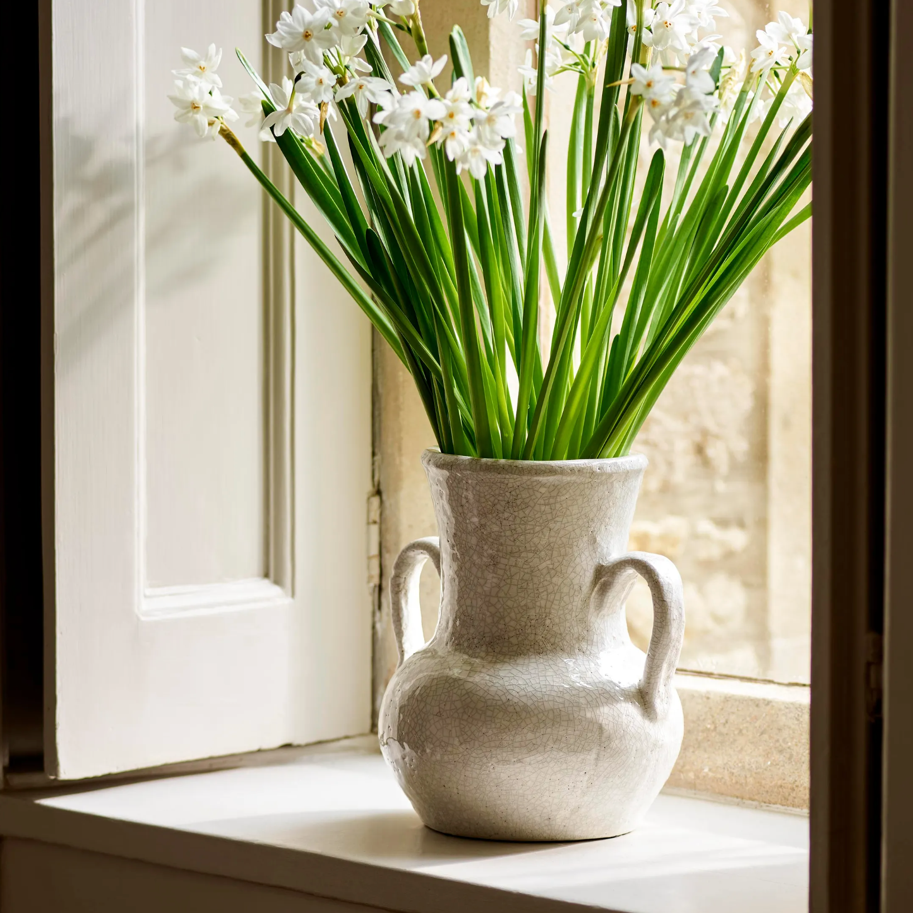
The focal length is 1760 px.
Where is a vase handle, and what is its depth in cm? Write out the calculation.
Position in the image: (662, 617)
Edges: (637, 551), (664, 714)
Size in pixels = sqrt((664 - 637)**2 + (714 - 551)**2) = 165 px
True size ~ 10.4 cm
Depth = focal length * true size / size in pixels = 1760 * 10.4 / 165 = 110.9 cm
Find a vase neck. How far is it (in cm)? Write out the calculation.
Position in the image: (527, 558)
Edges: (445, 644), (637, 466)
Size in pixels = sqrt((637 - 445)**2 + (644 - 466)**2) = 262 px
True size ~ 16.7 cm
Depth = focal length * true size / size in pixels = 1760 * 16.7 / 262 = 112.2 cm
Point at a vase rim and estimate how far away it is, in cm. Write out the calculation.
Position in the image: (533, 466)
Edges: (422, 462), (644, 467)
Size in pixels = sqrt((644 - 422)**2 + (467 - 462)**2) = 222 px
True size ~ 14.1 cm
Depth = focal length * true size / size in pixels = 1760 * 14.1 / 222 = 111.8 cm
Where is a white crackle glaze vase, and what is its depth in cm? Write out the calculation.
Position in the image: (532, 656)
Edges: (529, 839), (535, 464)
Size in pixels = sqrt((535 - 529)**2 + (839 - 464)**2) = 375 px
True size ~ 23.9 cm
Depth = focal length * true size / size in pixels = 1760 * 23.9 / 375 = 112.2 cm
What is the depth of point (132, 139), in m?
1.263
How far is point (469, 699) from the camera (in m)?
1.102
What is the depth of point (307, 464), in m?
1.386
